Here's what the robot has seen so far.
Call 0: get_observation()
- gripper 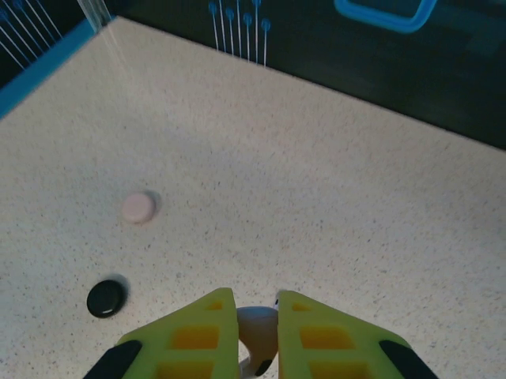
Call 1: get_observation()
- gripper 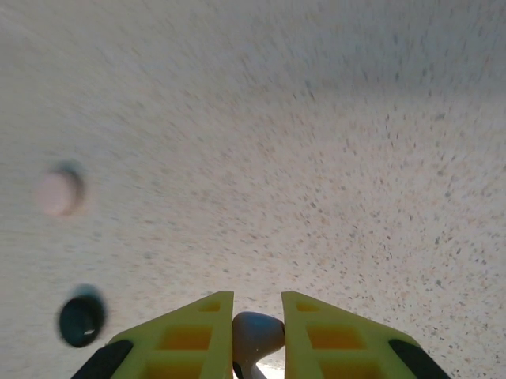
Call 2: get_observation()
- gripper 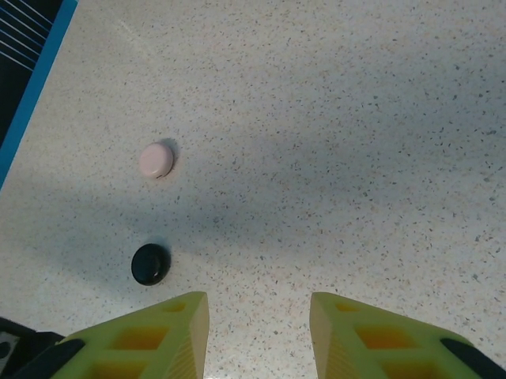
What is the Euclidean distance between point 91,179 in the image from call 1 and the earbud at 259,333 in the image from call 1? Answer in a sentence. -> It comes to 30.0 cm.
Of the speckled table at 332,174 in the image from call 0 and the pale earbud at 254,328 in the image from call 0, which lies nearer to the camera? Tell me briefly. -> Looks like the pale earbud.
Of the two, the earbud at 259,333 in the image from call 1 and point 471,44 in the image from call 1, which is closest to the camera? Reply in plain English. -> Should be the earbud at 259,333 in the image from call 1.
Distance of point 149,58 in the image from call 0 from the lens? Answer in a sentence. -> Point 149,58 in the image from call 0 sits about 63.5 cm away.
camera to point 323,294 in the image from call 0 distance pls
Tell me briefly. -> Looks like 41.4 cm.
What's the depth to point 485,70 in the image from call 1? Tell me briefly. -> Depth: 23.4 cm.
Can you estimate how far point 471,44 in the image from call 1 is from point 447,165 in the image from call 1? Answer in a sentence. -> I get 9.6 cm.
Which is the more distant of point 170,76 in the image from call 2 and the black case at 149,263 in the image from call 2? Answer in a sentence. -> Point 170,76 in the image from call 2 is further away.
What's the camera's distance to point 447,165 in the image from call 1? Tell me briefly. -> Approximately 23.7 cm.
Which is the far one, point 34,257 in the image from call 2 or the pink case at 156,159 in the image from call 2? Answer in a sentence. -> Point 34,257 in the image from call 2 is the farther one.
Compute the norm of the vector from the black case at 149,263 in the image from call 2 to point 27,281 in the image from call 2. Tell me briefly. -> Estimated: 25.1 cm.
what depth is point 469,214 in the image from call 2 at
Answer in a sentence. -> Point 469,214 in the image from call 2 sits about 26.5 cm away.
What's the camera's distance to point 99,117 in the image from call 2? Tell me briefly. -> Roughly 49.5 cm.
